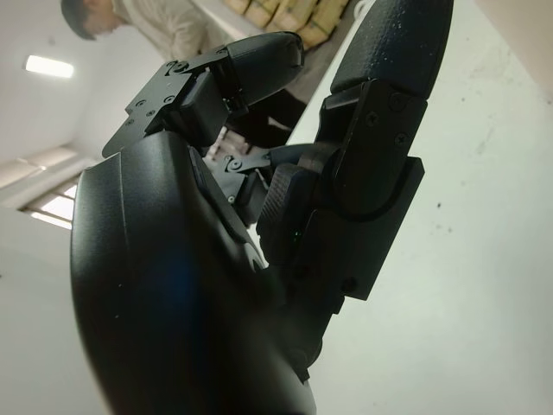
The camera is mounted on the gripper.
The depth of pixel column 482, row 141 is 109 mm.
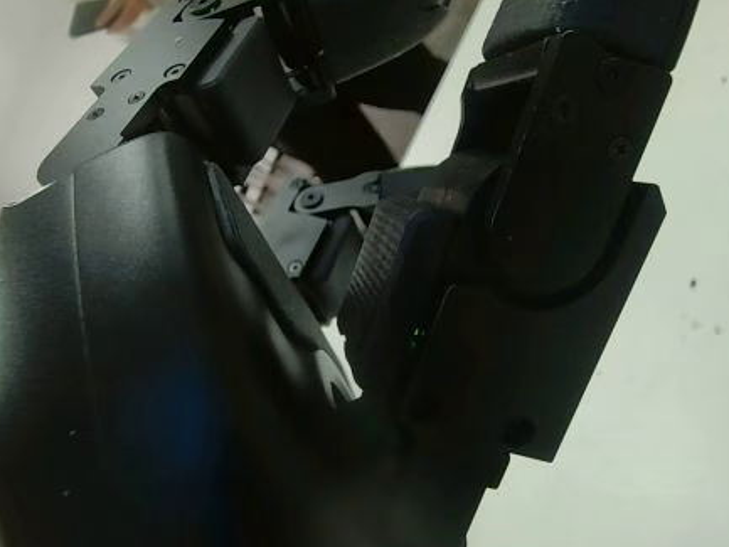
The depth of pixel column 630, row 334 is 131 mm.
